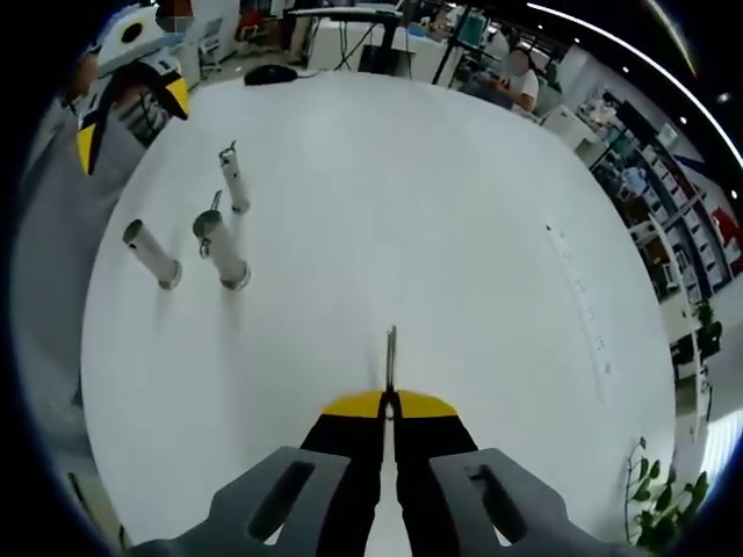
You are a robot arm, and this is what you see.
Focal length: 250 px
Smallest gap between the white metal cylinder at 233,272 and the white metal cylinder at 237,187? Approximately 5.3 cm
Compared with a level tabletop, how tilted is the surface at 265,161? Approximately 0 deg
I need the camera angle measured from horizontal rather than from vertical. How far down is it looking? Approximately 61 deg
